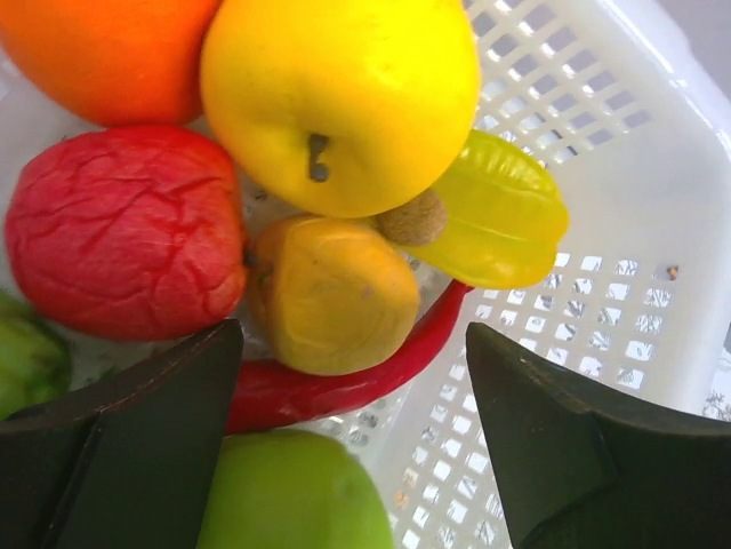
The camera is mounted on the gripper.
(1) Which side, right or left, should the arm veer to avoid clipping the orange fruit at column 118, row 62?
Solution: Right
(2) For 'the gripper does not have the orange fruit at column 118, row 62 on its ___ side' to be accurate in the camera view, which word goes in the blank, left or right?
Solution: Right
(3) Does a band rising from the image's bottom edge touch the orange fruit at column 118, row 62 before it touches the green apple at column 288, row 486?
Solution: No
